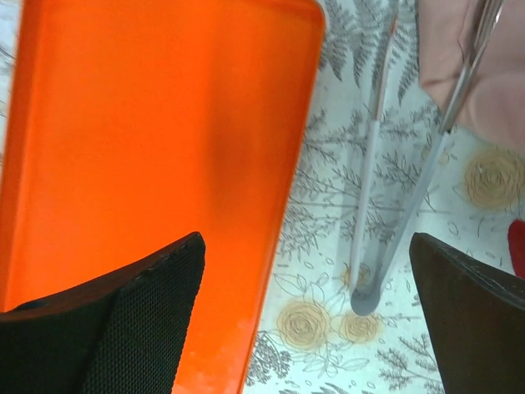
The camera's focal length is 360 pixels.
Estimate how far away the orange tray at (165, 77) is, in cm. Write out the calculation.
Real span ≈ 20.9 cm
Opposite edges: (4, 161), (286, 199)
Span in the image = √((286 - 4)² + (199 - 161)²) = 285 px
Depth = focal length · real span / span in the image = 360 · 20.9 / 285 = 26.4 cm
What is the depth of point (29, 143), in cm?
26.5
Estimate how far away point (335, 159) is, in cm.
25.4
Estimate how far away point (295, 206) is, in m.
0.260
